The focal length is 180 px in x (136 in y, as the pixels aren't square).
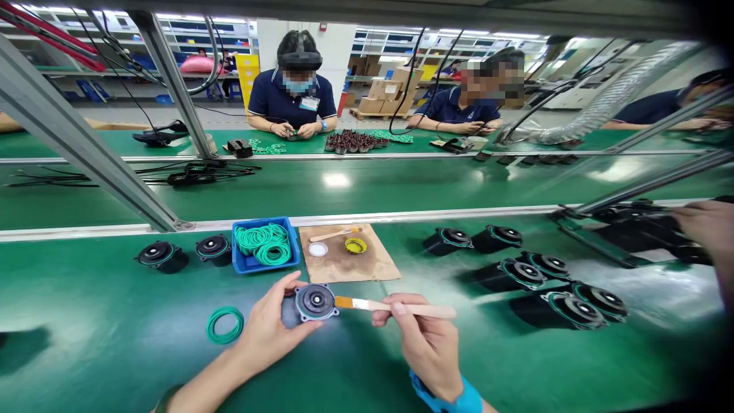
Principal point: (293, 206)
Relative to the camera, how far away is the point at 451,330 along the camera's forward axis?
190mm

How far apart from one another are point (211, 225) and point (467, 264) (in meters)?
0.60

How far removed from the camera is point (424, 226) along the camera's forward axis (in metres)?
0.47

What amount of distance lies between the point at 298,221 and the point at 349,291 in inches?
8.71

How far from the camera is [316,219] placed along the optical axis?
18.26 inches

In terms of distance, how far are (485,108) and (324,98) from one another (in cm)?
101.1

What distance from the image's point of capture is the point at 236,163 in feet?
2.40

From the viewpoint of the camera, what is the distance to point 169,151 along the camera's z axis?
842 mm

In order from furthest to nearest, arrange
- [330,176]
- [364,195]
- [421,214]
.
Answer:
1. [364,195]
2. [330,176]
3. [421,214]

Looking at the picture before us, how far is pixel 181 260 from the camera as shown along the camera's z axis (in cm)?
34.9

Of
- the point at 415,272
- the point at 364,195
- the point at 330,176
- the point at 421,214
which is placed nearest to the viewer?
the point at 415,272

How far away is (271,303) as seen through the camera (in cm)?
23.9

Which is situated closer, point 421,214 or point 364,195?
point 421,214

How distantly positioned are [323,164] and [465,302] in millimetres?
692

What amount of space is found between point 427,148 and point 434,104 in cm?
50.2

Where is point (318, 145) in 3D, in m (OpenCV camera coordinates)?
(0.121, -0.394, 0.880)

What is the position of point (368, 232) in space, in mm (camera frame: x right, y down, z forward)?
(184, 86, 449)

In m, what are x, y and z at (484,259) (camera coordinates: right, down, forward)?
(0.439, 0.163, 0.414)

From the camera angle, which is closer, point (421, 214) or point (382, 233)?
point (382, 233)

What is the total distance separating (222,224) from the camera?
1.502 ft

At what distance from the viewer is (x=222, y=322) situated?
293 millimetres

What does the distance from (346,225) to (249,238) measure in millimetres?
245

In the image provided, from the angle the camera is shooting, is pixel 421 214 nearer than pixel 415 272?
No
